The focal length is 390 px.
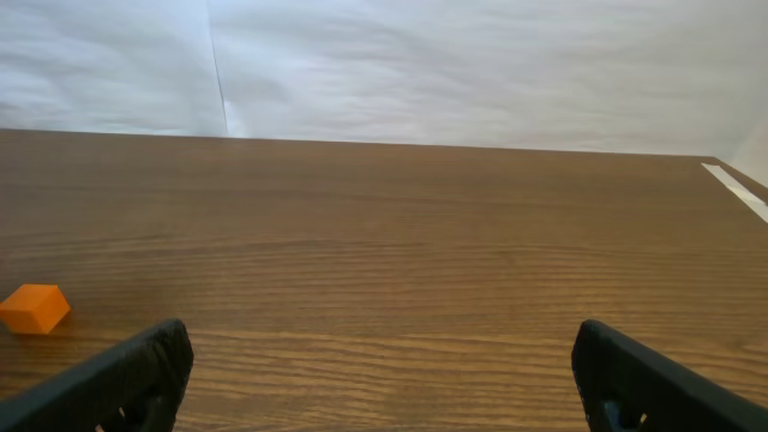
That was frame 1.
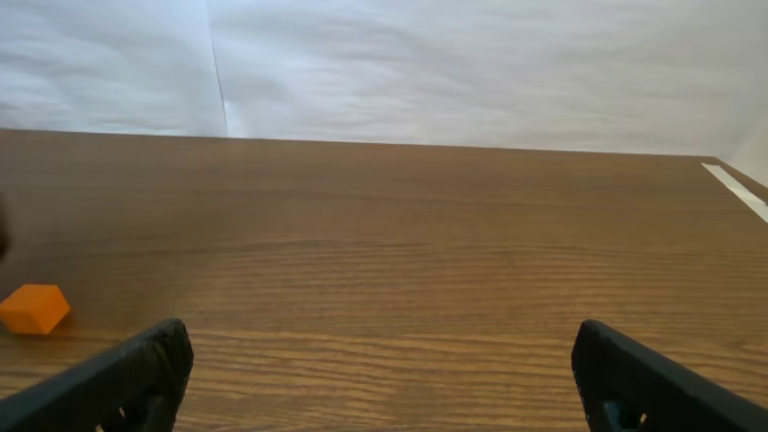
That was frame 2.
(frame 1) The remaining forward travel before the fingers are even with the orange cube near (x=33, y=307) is 116 millimetres.
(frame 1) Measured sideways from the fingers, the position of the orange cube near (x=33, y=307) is 264 millimetres to the left.
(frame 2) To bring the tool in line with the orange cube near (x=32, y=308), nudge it left.
